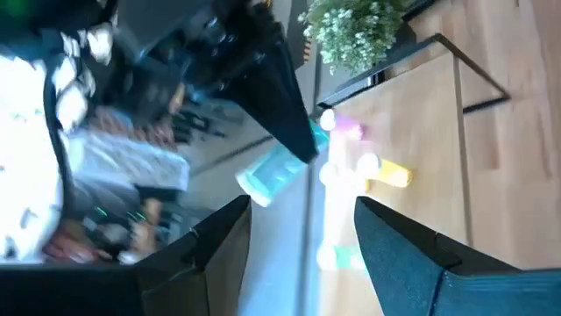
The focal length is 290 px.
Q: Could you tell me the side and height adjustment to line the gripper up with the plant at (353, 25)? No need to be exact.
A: right 10 centimetres; up 10 centimetres
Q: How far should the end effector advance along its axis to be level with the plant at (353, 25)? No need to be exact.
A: 40 centimetres
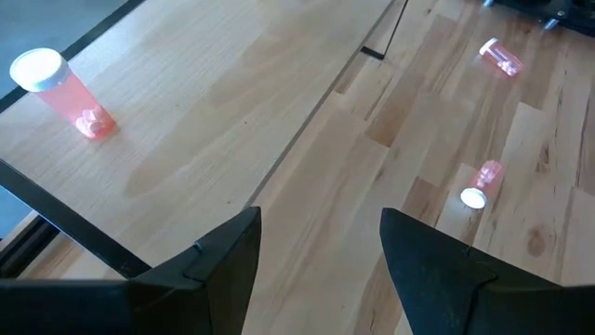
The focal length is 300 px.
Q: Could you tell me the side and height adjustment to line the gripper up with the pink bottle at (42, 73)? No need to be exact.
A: left 15 centimetres; up 5 centimetres
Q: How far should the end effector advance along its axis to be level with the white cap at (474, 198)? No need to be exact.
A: 22 centimetres
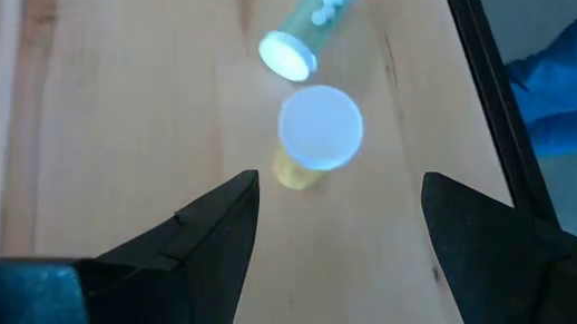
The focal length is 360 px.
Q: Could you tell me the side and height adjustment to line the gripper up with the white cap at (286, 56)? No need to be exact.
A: left 2 centimetres; up 3 centimetres
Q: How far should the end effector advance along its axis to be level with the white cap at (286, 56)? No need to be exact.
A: 8 centimetres
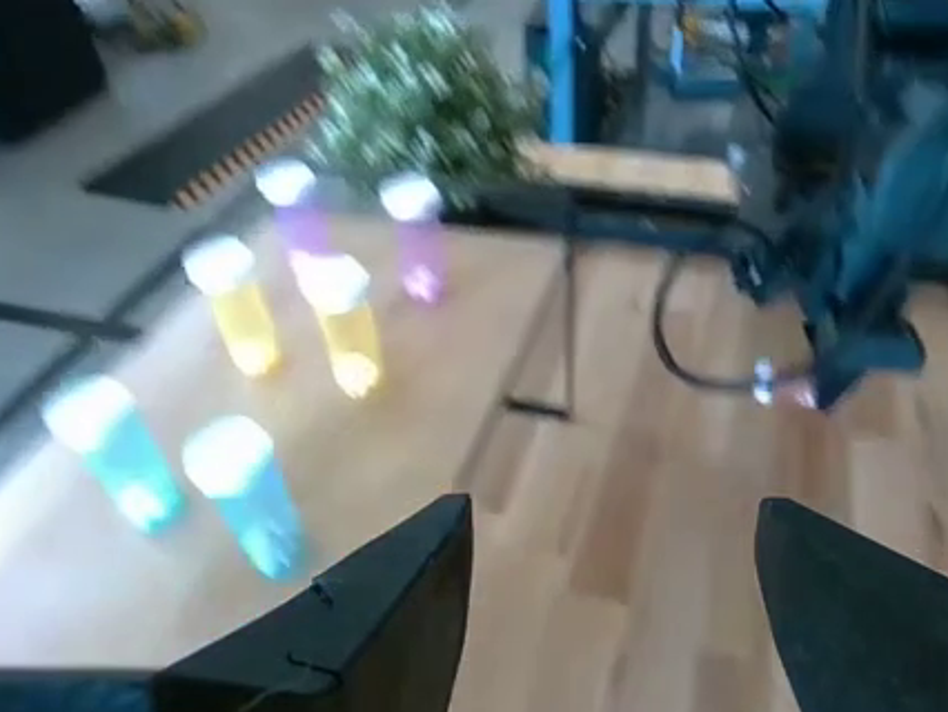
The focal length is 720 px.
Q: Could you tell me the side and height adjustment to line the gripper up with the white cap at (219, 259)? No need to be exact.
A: left 16 centimetres; up 1 centimetre
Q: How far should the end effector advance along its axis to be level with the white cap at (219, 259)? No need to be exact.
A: 23 centimetres
